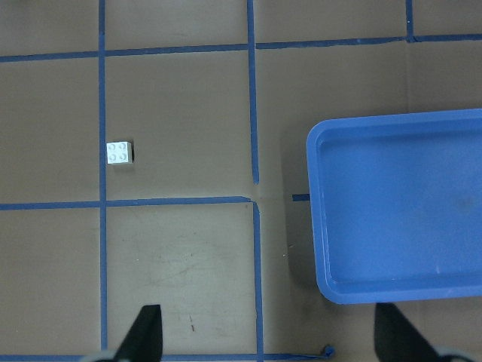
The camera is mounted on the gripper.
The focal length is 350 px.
- To keep clear of the white block at [119, 151], which way should the gripper head, right or left, from the camera's view?
- Right
- Swinging the camera to the right, is the white block at [119, 151] lost from view earlier or later than the middle of the current shot?
- Earlier
